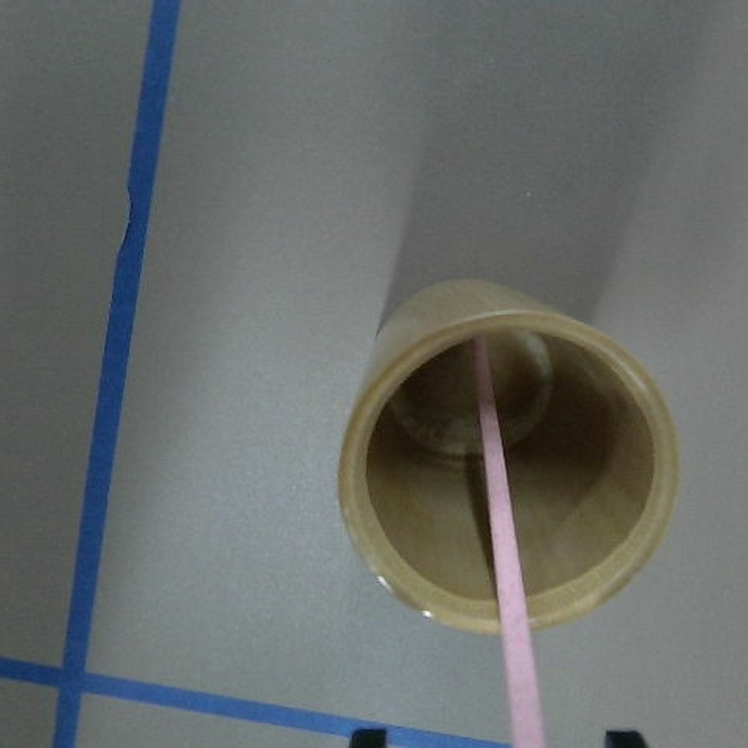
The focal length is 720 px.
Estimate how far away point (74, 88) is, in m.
0.273
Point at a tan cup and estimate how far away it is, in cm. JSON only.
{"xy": [616, 474], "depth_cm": 20.9}
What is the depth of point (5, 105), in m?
0.274
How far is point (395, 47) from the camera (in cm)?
27.4
